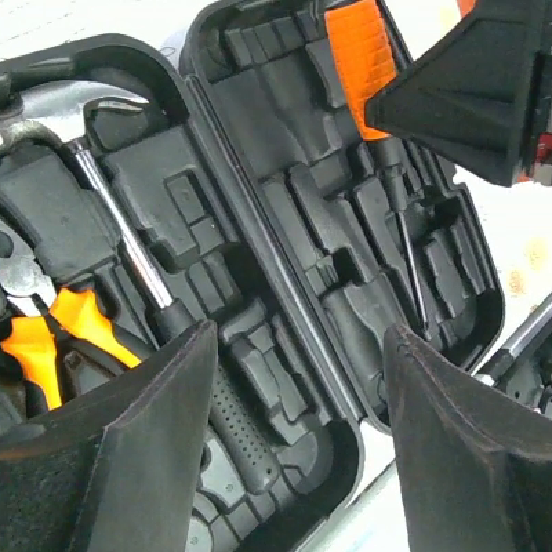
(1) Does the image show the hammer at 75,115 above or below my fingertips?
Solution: above
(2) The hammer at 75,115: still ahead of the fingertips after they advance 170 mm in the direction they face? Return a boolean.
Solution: false
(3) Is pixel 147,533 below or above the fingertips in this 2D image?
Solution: below
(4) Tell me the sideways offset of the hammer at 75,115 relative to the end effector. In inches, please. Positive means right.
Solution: -3.7
